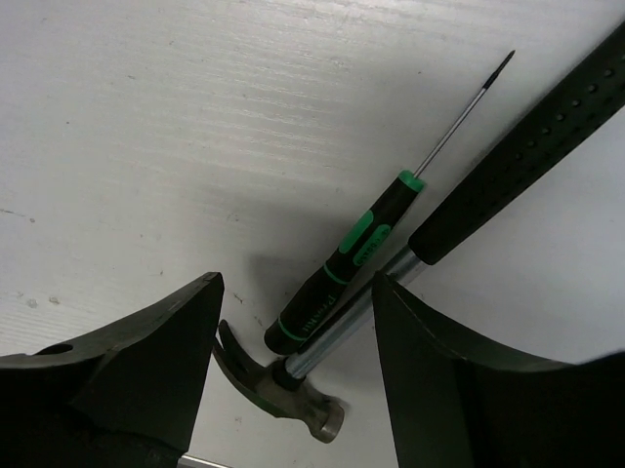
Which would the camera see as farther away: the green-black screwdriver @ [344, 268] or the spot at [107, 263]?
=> The spot at [107, 263].
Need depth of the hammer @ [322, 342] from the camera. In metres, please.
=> Around 0.173 metres.
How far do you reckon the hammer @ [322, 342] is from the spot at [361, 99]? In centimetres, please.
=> Around 10.4 centimetres.
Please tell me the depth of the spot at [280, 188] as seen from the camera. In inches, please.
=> Around 6.1 inches.
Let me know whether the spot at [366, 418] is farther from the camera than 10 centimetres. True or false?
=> True.
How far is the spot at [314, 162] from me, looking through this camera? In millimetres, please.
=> Around 148 millimetres.
